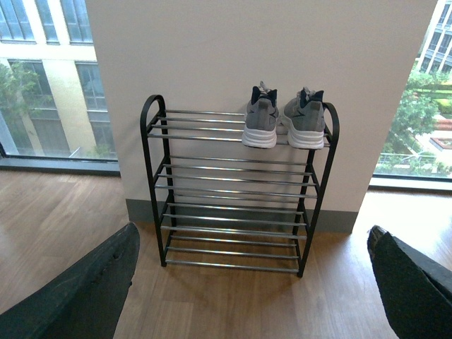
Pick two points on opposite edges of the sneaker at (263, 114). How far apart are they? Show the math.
Actual span: about 7.7 cm
Edge pixels: (245, 112), (277, 116)
Span in pixels = sqrt((277 - 245)^2 + (116 - 112)^2) = 32 px
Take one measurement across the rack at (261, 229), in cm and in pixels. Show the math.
Actual span: about 51.3 cm
Edge pixels: (148, 182), (325, 190)
Span in pixels = sqrt((325 - 148)^2 + (190 - 182)^2) = 177 px
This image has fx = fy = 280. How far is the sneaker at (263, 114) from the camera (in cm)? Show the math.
Distance = focal length * actual span / span in pixels = 280 * 7.7 / 32 = 67.4 cm
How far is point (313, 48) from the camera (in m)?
0.733
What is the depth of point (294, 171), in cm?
97.2
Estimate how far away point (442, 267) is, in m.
0.078
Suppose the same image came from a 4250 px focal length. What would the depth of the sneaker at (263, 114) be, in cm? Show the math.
Distance = focal length * actual span / span in pixels = 4250 * 7.7 / 32 = 1022.7 cm
